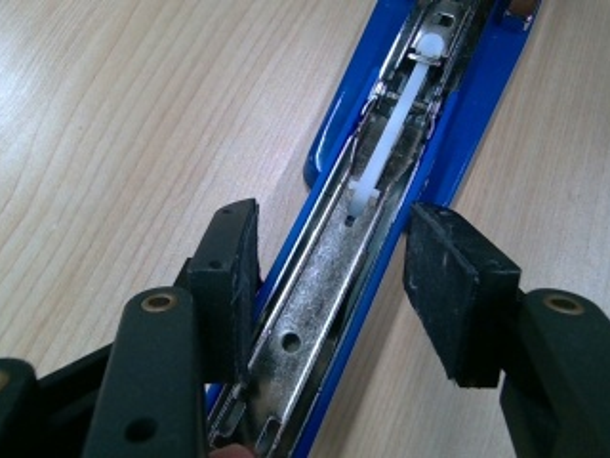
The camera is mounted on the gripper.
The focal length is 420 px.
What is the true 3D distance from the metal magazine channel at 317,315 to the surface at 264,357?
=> 21 millimeters
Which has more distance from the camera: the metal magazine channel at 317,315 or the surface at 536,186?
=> the surface at 536,186
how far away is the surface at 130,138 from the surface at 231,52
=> 53 millimeters
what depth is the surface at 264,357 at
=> 88 millimeters
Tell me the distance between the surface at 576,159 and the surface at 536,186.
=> 18 millimeters
